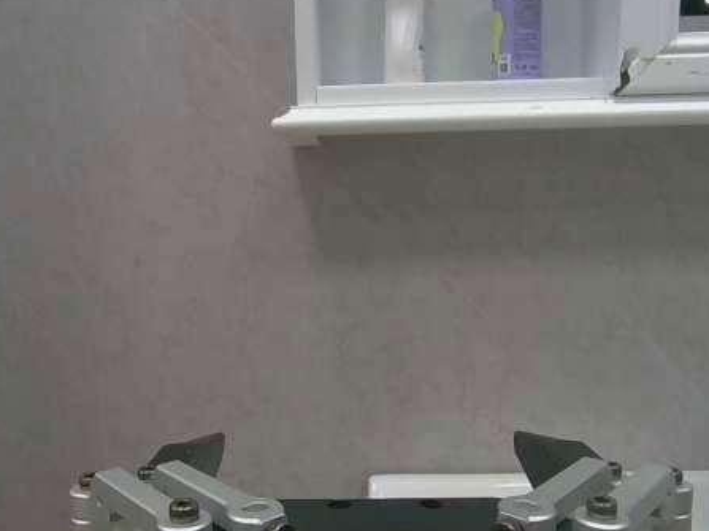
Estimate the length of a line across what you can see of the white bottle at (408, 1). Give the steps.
Actual span ≈ 3.5 cm
Edges: (386, 1), (424, 1)
Apparent span = 424 - 386 = 38 px
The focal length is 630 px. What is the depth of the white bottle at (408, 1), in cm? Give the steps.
Distance = focal length * actual span / apparent span = 630 * 3.5 / 38 = 58.0 cm
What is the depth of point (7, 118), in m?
0.670
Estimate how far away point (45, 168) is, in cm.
67.7
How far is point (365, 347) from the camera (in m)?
0.688
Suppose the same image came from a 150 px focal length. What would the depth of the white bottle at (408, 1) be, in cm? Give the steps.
Distance = focal length * actual span / apparent span = 150 * 3.5 / 38 = 13.8 cm
